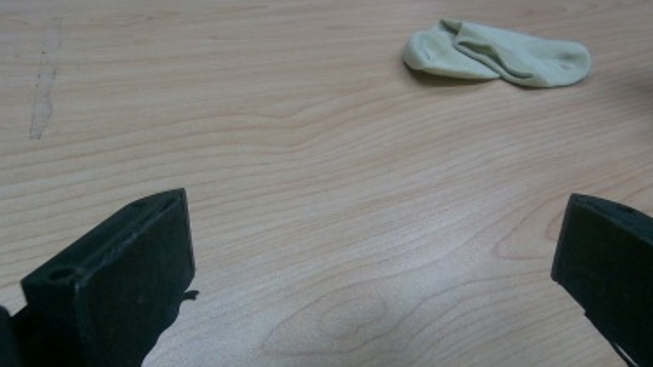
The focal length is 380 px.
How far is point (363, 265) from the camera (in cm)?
14.6
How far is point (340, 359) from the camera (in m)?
0.120
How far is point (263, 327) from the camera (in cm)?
12.5
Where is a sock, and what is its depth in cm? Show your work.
Position in the image: (533, 61)
Endpoints: (455, 45), (589, 71)
Size in pixels = sqrt((589 - 455)^2 + (71 - 45)^2) = 136 px
Actual size ≈ 9.7 cm
Distance = focal length * actual size / size in pixels = 380 * 9.7 / 136 = 27.1 cm
